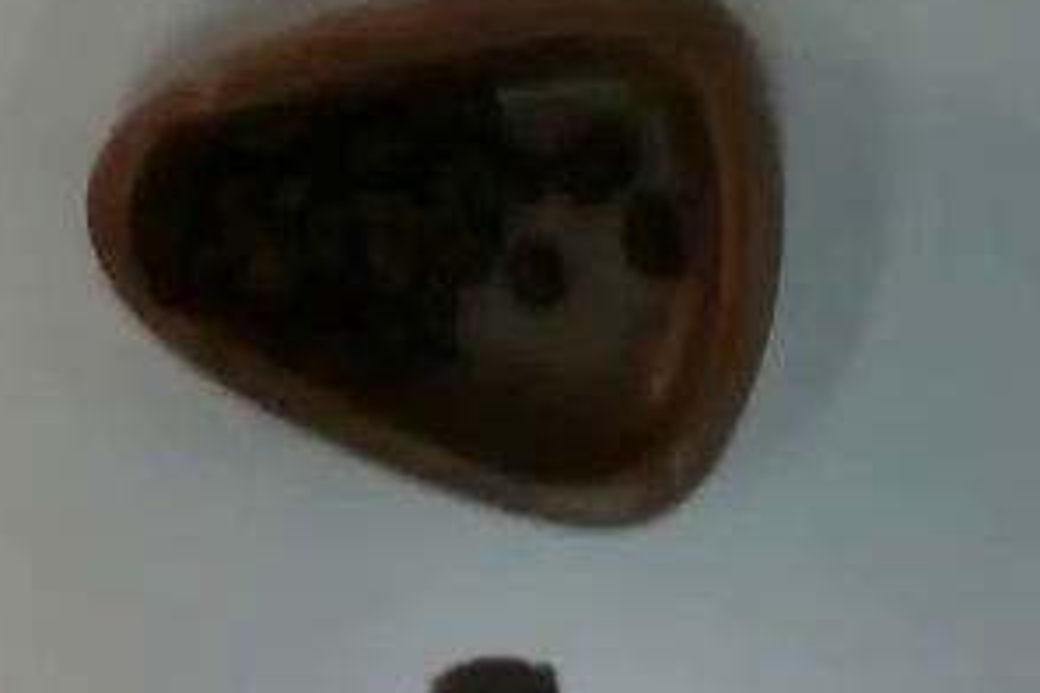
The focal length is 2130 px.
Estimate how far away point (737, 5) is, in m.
0.31
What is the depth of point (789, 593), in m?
0.32
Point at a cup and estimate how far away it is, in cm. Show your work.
Position in the image: (456, 243)
Edges: (92, 246), (779, 246)
Span in pixels = 779 - 92 = 687 px
Physical span ≈ 9.6 cm
Distance = focal length · physical span / span in pixels = 2130 · 9.6 / 687 = 29.8 cm
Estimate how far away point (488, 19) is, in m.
0.29
